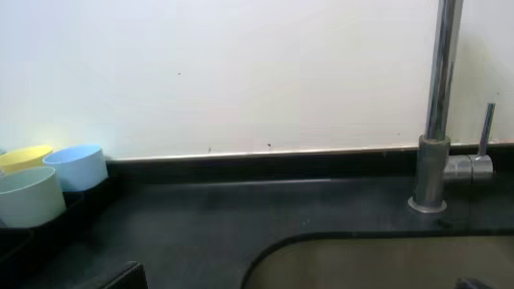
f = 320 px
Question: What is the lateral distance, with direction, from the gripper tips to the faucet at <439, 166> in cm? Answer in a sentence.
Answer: To be in line with the faucet at <439, 166>, the fingertips should slide 17.2 centimetres right.

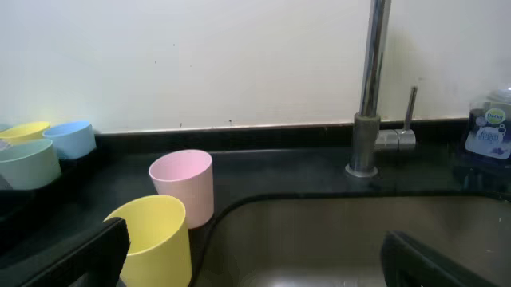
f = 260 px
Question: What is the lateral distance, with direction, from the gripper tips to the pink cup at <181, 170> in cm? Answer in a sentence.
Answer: To be in line with the pink cup at <181, 170>, the fingertips should slide 10.2 centimetres left.

